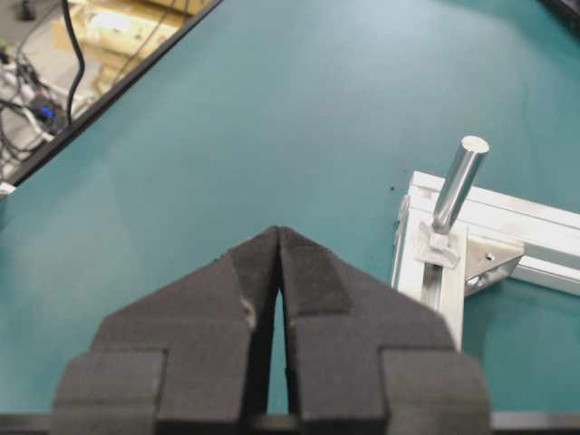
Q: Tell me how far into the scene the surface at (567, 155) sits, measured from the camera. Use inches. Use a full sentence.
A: Looking through the camera, the surface at (567, 155) is about 15.0 in away.
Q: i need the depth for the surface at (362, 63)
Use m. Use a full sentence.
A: The distance between the lens and the surface at (362, 63) is 0.422 m.
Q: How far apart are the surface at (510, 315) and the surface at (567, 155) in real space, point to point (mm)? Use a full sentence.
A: The distance separating the surface at (510, 315) and the surface at (567, 155) is roughly 147 mm.
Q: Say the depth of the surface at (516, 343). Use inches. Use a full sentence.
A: The distance between the lens and the surface at (516, 343) is 11.0 in.
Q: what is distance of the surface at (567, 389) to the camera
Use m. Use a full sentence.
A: Looking through the camera, the surface at (567, 389) is about 0.267 m away.
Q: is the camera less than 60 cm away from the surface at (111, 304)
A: yes
